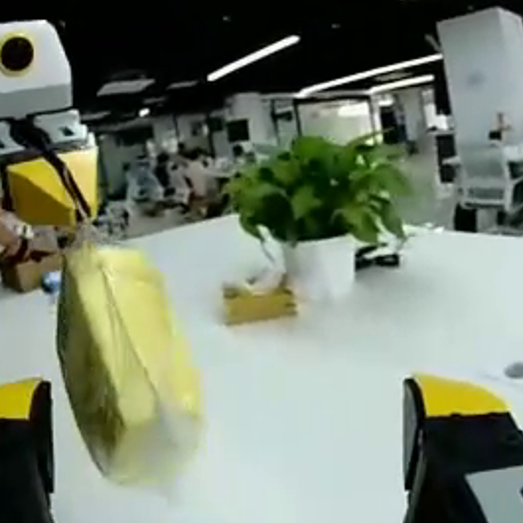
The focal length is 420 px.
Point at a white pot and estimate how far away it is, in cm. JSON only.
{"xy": [316, 267], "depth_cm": 75.7}
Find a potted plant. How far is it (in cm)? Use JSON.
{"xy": [326, 194], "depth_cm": 72.9}
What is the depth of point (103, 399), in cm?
13.1
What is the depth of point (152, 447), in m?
0.124
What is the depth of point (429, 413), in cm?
8.1
